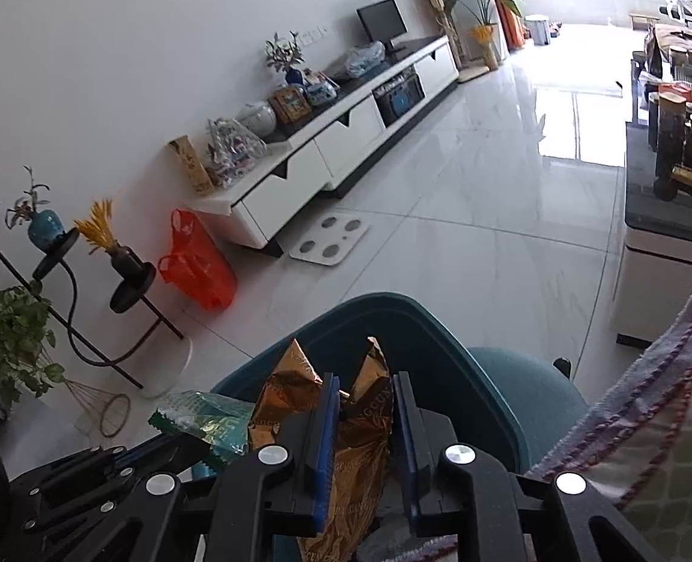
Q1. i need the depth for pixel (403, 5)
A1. 2.09 metres

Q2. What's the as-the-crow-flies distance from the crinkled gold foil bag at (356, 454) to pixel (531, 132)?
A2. 1.86 metres

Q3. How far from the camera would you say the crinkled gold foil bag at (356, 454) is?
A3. 0.11 metres

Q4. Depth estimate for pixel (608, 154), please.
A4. 1.24 metres

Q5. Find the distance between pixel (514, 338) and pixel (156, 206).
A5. 1.38 metres

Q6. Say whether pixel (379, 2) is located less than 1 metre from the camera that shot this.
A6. no

